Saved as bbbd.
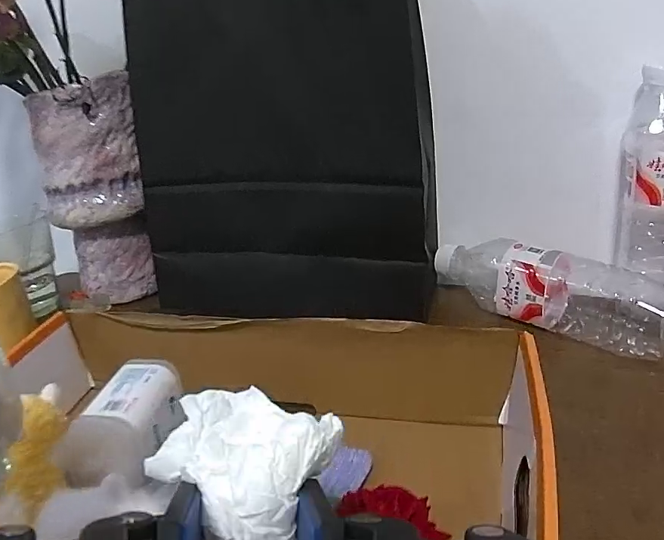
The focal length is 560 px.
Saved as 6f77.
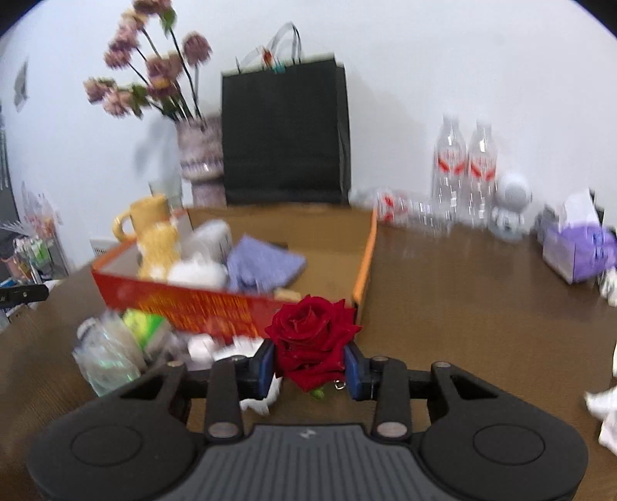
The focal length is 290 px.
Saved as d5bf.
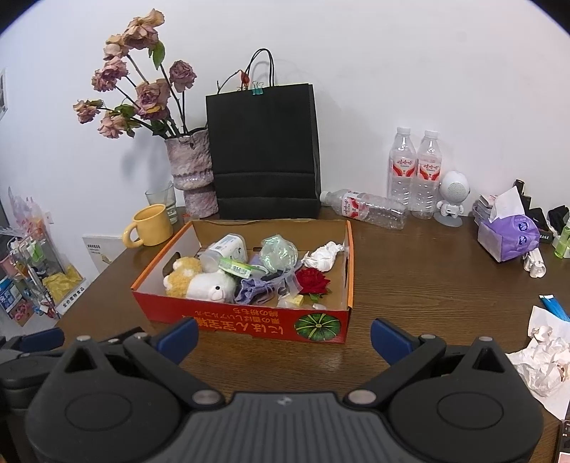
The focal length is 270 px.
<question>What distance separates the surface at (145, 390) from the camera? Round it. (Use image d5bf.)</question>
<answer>Roughly 5cm</answer>
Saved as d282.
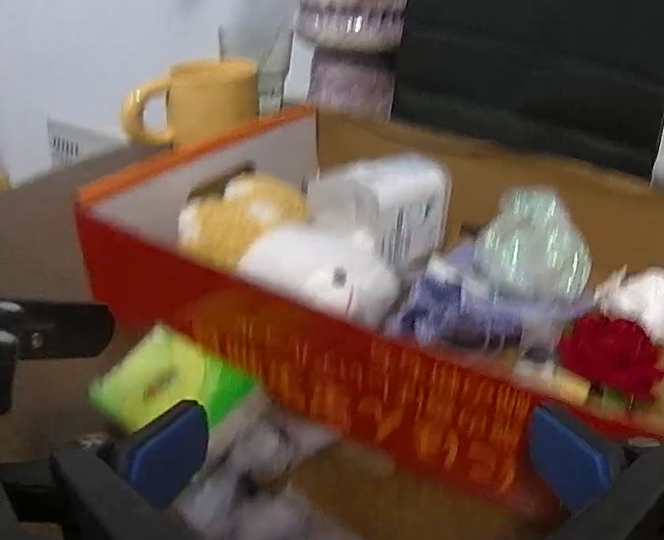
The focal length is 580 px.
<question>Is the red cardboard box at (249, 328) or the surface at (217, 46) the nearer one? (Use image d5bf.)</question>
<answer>The red cardboard box at (249, 328)</answer>
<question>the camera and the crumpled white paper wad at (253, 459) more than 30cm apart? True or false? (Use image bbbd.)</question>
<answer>False</answer>
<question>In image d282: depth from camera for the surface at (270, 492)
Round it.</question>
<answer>Roughly 21cm</answer>
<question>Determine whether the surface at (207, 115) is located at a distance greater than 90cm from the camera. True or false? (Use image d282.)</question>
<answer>False</answer>
